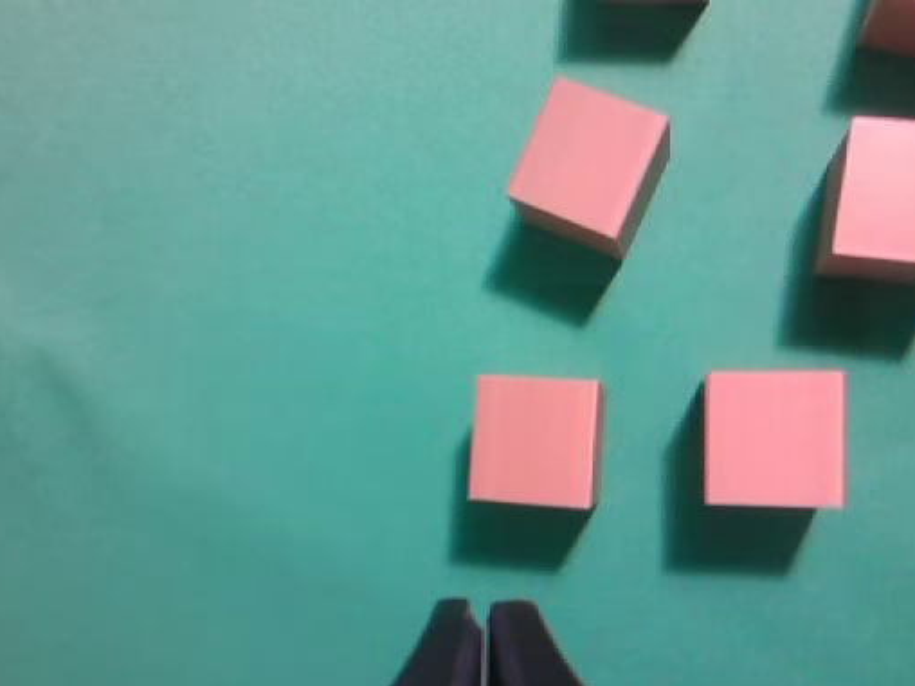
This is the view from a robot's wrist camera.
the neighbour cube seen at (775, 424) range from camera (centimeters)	19
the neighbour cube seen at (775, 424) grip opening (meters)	0.03
